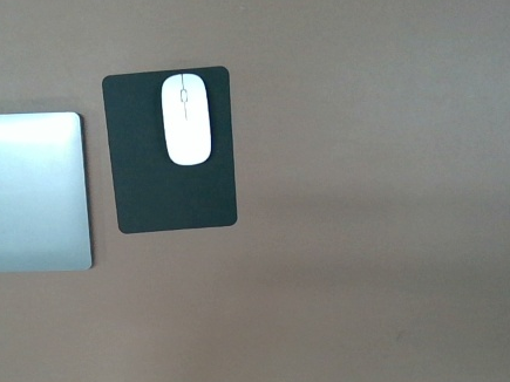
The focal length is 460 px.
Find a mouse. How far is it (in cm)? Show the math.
Position in the image: (187, 118)
Edges: (181, 73), (190, 164)
Size in pixels = sqrt((190 - 181)^2 + (164 - 73)^2) = 91 px
True size: about 11.4 cm
Depth = focal length * true size / size in pixels = 460 * 11.4 / 91 = 57.6 cm
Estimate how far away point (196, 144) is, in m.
0.594
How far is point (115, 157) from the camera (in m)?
0.606
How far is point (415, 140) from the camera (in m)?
0.607
